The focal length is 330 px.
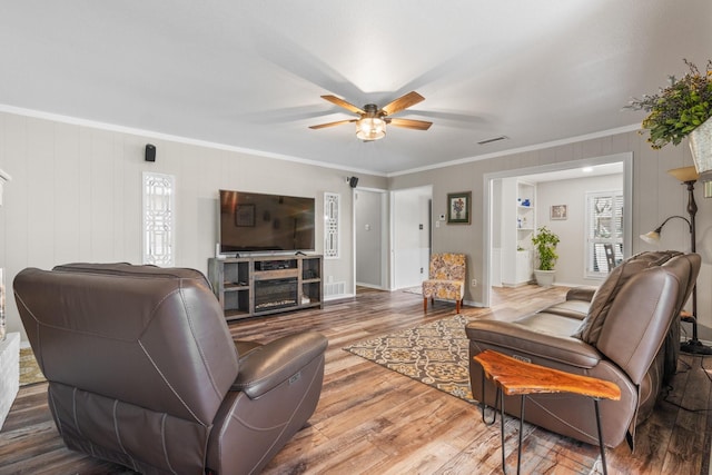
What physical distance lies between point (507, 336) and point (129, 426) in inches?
75.3

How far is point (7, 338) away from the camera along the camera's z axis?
2488 mm

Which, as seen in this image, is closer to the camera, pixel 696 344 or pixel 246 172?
pixel 696 344

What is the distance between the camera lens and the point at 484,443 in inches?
73.5

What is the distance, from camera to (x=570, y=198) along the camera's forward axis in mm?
7656

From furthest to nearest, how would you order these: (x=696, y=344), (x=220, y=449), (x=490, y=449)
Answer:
1. (x=696, y=344)
2. (x=490, y=449)
3. (x=220, y=449)

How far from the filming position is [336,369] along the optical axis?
9.41 feet

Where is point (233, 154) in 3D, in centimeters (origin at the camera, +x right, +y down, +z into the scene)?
(-180, -122, 485)

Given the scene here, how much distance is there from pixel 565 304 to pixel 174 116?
445cm

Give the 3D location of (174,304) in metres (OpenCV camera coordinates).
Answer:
(-0.61, 0.23, 1.12)

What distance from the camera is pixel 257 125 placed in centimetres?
388

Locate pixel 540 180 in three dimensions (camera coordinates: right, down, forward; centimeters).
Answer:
(441, -136, 792)

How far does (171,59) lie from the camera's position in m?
2.43

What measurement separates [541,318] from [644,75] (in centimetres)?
208

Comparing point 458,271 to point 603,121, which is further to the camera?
point 458,271

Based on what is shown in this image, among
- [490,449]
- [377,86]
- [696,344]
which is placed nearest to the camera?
[490,449]

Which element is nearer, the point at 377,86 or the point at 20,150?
the point at 377,86

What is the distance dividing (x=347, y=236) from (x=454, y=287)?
2.17m

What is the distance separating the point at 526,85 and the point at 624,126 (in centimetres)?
198

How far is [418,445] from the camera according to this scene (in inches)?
73.0

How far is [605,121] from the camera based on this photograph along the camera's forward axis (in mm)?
3703

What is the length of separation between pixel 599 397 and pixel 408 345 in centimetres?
220

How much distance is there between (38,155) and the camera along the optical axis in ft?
11.5
